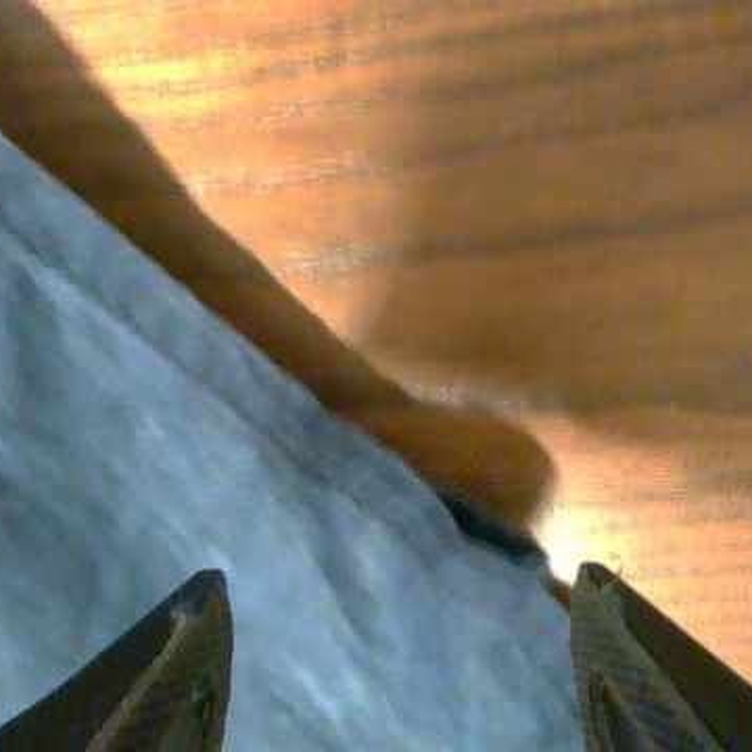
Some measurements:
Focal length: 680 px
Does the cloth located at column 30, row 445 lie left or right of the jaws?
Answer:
Left
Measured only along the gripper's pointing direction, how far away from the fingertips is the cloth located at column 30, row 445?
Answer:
About 4.8 centimetres
